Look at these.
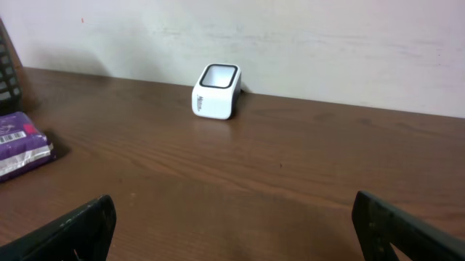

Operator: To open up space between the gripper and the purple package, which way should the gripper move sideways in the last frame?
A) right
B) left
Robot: A
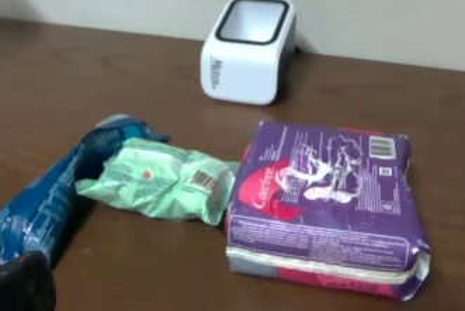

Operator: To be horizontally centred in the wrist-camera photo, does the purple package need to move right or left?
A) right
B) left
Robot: B
